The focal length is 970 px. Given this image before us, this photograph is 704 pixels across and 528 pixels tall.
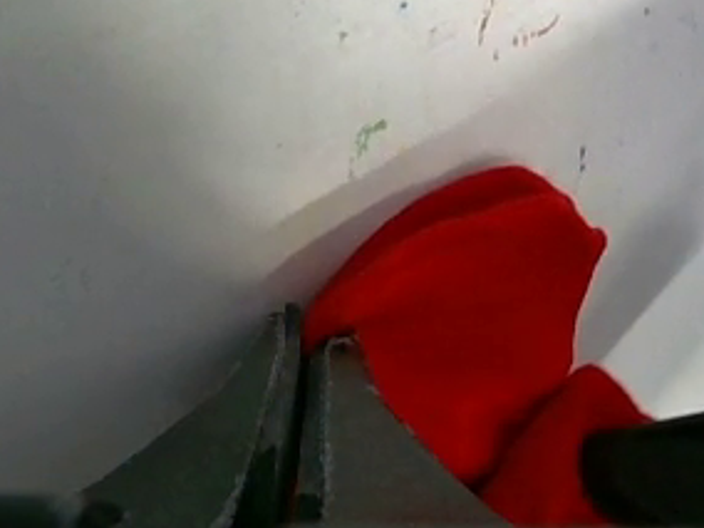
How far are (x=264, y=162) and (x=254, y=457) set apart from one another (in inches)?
2.26

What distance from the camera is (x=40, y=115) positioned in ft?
0.361

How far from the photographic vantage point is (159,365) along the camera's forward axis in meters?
0.138

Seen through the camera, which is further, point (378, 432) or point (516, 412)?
point (516, 412)

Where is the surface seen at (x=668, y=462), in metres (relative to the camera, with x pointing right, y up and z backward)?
(0.065, -0.041, -0.202)

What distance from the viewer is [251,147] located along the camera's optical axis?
135 millimetres

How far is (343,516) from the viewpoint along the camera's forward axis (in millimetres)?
76

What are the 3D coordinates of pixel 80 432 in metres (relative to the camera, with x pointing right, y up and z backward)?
(-0.037, -0.023, -0.132)

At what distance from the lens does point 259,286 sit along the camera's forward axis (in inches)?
5.78

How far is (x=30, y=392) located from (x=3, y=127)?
0.036m

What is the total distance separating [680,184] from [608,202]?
0.036 metres

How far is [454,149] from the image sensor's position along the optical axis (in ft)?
0.558

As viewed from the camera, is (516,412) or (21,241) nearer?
(21,241)

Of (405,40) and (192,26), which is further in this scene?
(405,40)

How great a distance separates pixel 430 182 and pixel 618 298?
0.309 ft

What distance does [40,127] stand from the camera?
0.363 feet

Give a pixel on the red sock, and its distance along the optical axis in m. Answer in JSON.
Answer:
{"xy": [467, 316], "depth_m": 0.177}

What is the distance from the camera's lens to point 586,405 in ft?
0.705
